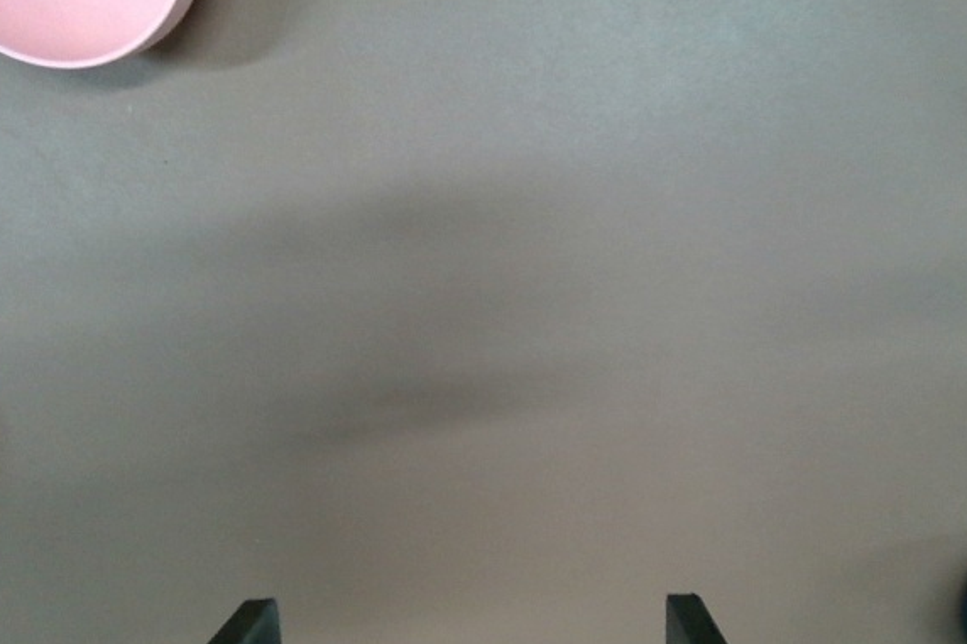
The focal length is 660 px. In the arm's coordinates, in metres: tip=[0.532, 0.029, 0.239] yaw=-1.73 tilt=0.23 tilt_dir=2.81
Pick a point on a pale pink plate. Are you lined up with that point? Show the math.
Pale pink plate: pixel (54, 12)
Spot straight below the gripper: (513, 330)
Offset right in the image ≈ -0.221 m
Offset up in the image ≈ 0.168 m
Image right, in the arm's axes = (cos(yaw), sin(yaw)) = (cos(-1.73), sin(-1.73)) = (-0.159, -0.987)
Image up, in the arm's axes = (-sin(yaw), cos(yaw)) = (0.987, -0.159)
Move = offset right × image right + offset up × image up = -0.221 × (-0.159, -0.987) + 0.168 × (0.987, -0.159) = (0.201, 0.191) m
Goal = tip + move = (0.532, 0.029) + (0.201, 0.191) = (0.733, 0.220) m
Distance to move = √(0.201² + 0.191²) = 0.277 m
Lined up (within 0.02 m)? 0.277 ≥ 0.02, so no
